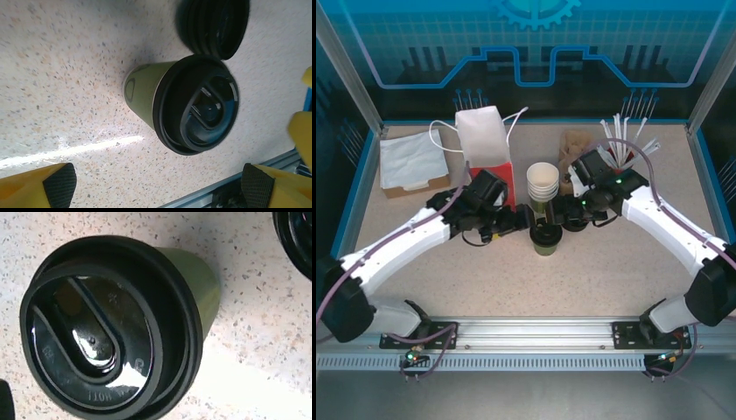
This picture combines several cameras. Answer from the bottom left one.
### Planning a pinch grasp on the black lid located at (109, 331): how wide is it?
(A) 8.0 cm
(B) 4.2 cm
(A)

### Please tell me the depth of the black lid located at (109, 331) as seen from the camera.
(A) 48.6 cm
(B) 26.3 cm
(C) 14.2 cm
(C)

